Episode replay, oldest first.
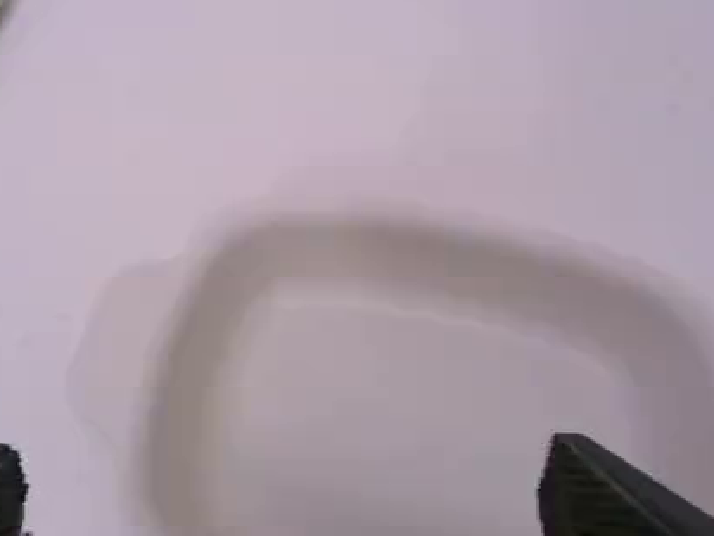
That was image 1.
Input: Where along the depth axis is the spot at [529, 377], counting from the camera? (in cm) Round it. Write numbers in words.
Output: twenty-seven centimetres
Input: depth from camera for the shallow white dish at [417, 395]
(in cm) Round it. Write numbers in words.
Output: twenty-six centimetres
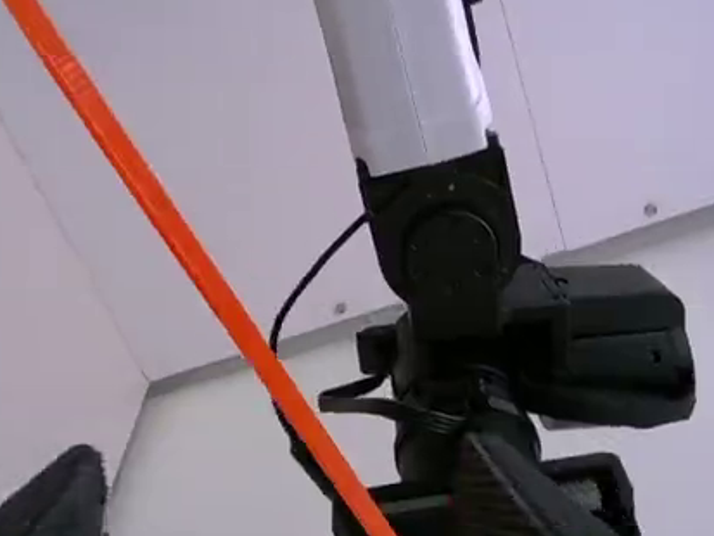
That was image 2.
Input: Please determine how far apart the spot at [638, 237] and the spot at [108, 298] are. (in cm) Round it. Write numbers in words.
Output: seventy-one centimetres
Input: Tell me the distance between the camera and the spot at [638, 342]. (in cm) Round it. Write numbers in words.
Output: thirty centimetres
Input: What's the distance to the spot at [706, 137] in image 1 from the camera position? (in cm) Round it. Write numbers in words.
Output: thirty-three centimetres
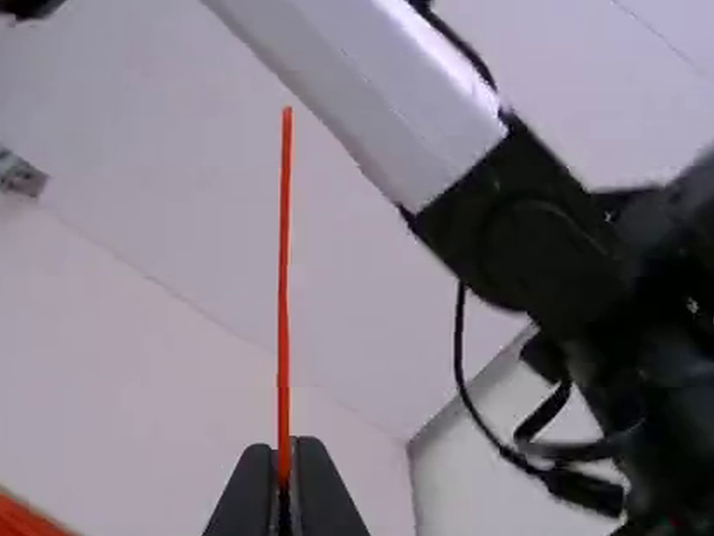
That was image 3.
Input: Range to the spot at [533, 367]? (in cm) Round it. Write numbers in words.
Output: thirty-one centimetres
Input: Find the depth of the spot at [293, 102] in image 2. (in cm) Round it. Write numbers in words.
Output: eighty centimetres
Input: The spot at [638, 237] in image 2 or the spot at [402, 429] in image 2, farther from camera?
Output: the spot at [638, 237] in image 2
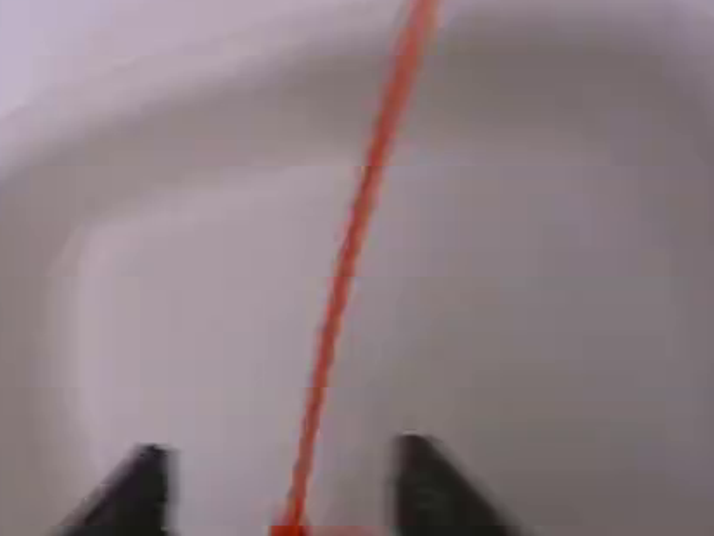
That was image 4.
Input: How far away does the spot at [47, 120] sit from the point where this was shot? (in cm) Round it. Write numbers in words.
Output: fifteen centimetres
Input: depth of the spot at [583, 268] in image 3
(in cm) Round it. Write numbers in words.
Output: twenty-six centimetres
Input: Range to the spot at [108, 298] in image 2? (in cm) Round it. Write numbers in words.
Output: ninety centimetres
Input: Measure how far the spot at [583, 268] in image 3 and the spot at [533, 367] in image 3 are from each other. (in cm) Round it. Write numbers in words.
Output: seven centimetres
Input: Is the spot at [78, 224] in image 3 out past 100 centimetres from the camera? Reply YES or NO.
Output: NO
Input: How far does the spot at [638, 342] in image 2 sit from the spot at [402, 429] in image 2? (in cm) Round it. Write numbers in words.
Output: eleven centimetres
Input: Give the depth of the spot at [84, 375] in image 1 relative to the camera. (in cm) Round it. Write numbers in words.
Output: twenty-two centimetres
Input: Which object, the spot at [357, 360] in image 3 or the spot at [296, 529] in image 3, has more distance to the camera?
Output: the spot at [357, 360] in image 3
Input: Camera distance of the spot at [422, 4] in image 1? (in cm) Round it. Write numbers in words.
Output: thirty-six centimetres
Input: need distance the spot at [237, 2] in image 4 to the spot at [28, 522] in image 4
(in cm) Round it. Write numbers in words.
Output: fifteen centimetres
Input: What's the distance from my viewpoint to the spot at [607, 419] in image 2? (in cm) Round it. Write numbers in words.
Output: thirty centimetres
